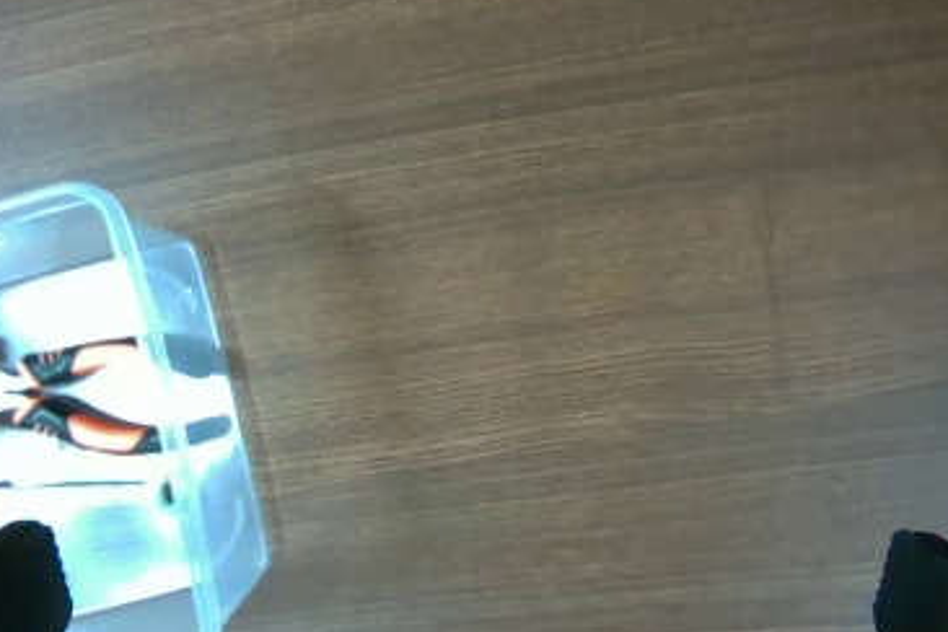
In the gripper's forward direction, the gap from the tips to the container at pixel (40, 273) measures 11.4 in.
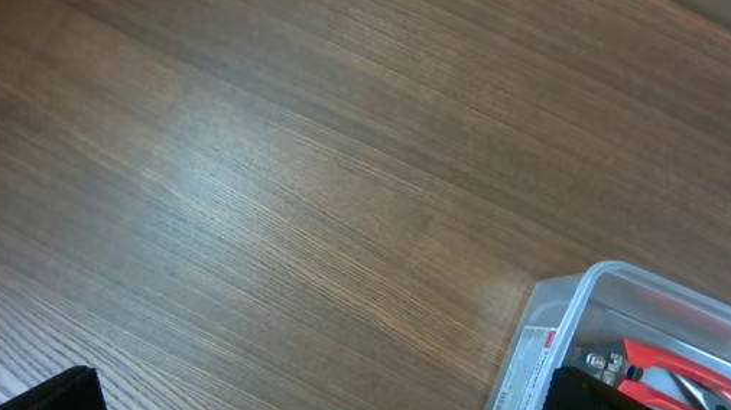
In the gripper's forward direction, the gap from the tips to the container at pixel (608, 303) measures 9.4 in.
